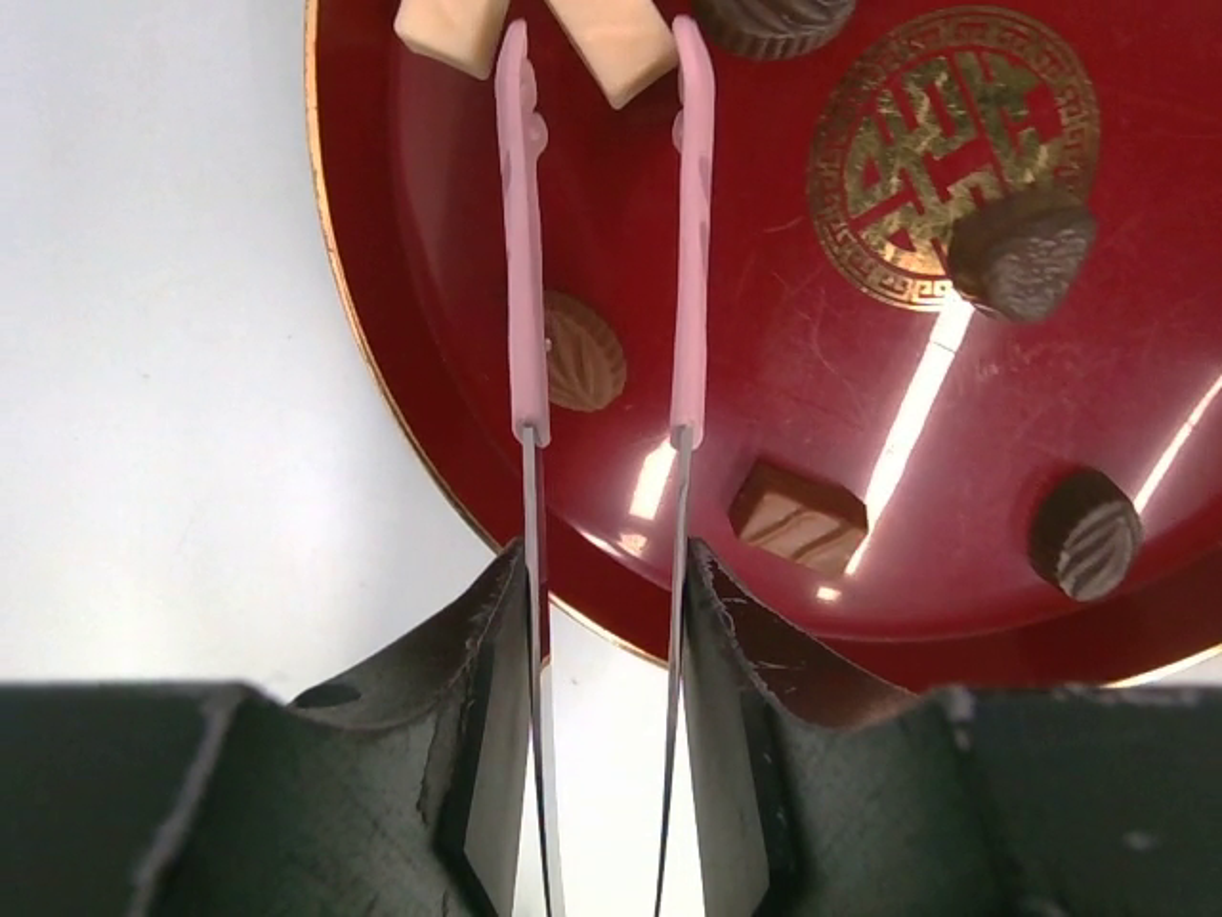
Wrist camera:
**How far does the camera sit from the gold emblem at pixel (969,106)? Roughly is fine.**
About 18 centimeters

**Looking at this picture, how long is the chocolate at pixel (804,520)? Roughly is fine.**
About 4 centimeters

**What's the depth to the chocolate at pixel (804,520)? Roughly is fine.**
About 20 centimeters

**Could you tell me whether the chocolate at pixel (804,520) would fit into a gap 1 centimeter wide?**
No

